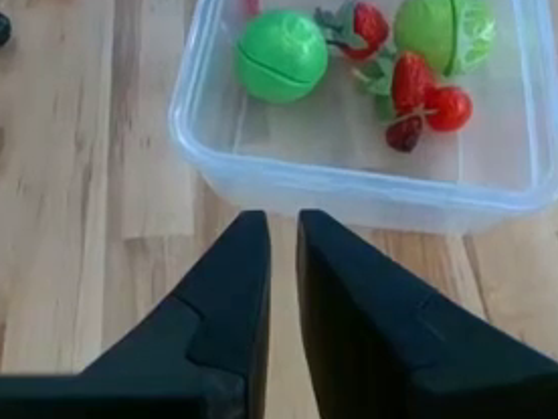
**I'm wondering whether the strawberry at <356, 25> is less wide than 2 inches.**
Yes.

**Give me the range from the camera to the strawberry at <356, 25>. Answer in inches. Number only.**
15.2

